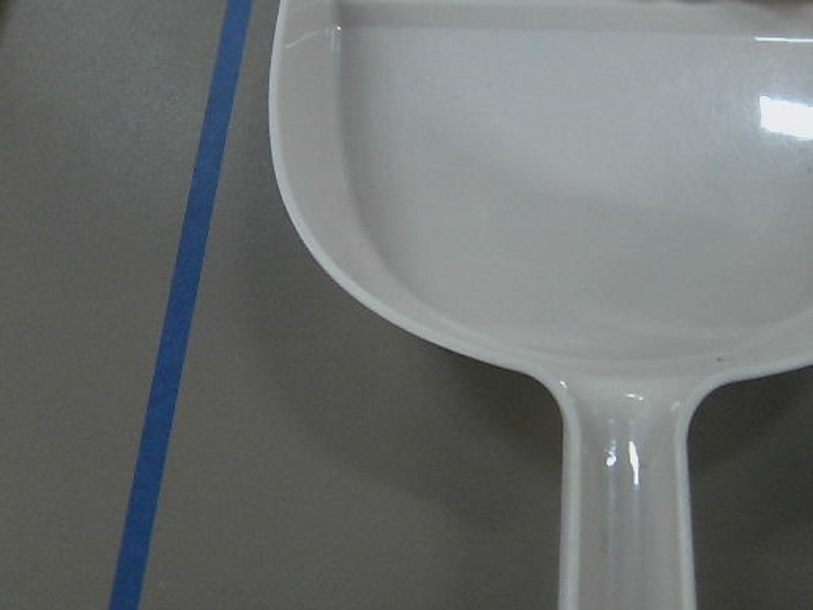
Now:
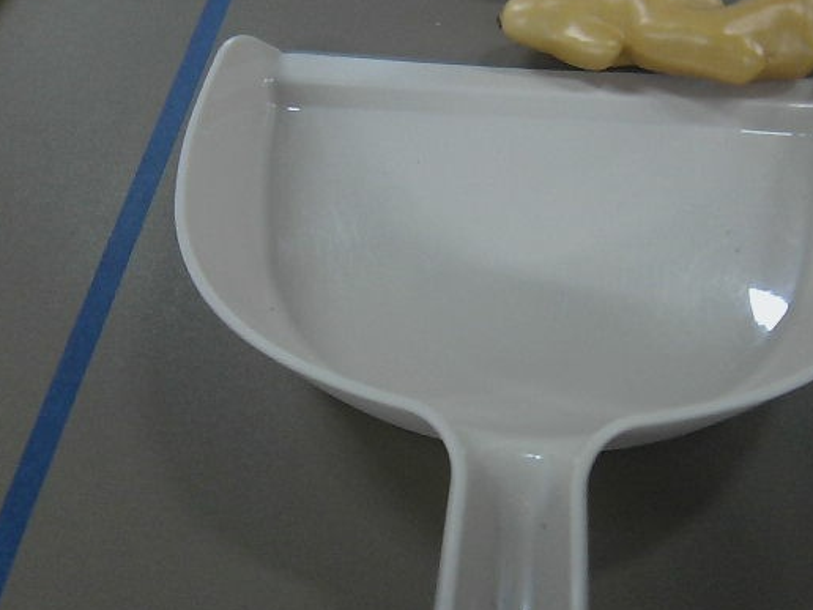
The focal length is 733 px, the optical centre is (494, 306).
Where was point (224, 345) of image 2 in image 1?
[318, 282]
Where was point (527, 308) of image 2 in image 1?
[606, 235]
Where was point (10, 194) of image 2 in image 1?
[83, 135]
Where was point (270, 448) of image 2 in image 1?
[374, 378]
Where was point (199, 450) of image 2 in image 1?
[308, 382]
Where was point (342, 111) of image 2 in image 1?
[406, 31]
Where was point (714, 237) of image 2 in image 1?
[788, 155]
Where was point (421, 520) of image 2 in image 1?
[520, 440]
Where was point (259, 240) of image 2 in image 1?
[339, 175]
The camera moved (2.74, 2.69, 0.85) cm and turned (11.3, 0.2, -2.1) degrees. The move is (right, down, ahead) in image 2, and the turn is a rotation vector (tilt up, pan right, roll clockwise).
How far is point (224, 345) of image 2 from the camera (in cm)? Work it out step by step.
In image 1: (318, 282)
Lens distortion: small
Corrected for the turn = (318, 282) rotated by (-11.3, -0.2, 2.1) degrees = (311, 421)
Shift in x = 311 - 224 = 87 px
Pixels from centre = 311 - 494 = -183 px
Depth = (focal length * move right - pixels from centre * move ahead) / shift = (733 * 2.74 - (-183) * 0.85) / 87 = (2008.42 - (-155.55)) / 87 = 2163.97 / 87 = 24.9 cm
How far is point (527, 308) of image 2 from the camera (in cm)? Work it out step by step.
In image 1: (606, 235)
Lens distortion: small
Corrected for the turn = (606, 235) rotated by (-11.3, -0.2, 2.1) degrees = (603, 384)
Shift in x = 603 - 527 = 76 px
Pixels from centre = 603 - 494 = 109 px
Depth = (focal length * move right - pixels from centre * move ahead) / shift = (733 * 2.74 - 109 * 0.85) / 76 = (2008.42 - 92.65) / 76 = 1915.77 / 76 = 25.2 cm
